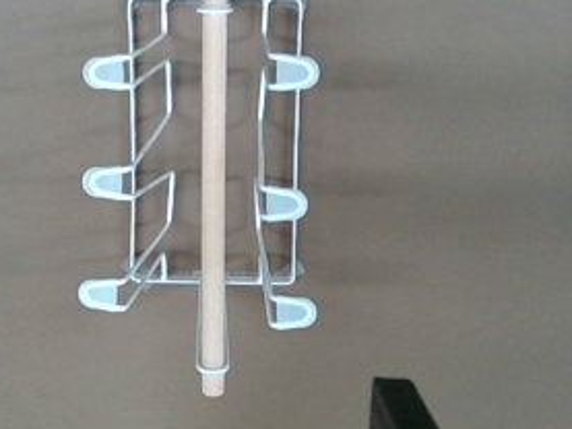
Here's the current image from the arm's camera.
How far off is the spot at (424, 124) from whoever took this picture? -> 641 mm
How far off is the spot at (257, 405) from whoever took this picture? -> 701 mm
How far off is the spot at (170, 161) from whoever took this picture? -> 634 mm
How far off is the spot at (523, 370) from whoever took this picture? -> 708 mm
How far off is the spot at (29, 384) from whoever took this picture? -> 680 mm
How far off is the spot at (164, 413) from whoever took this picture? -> 697 mm
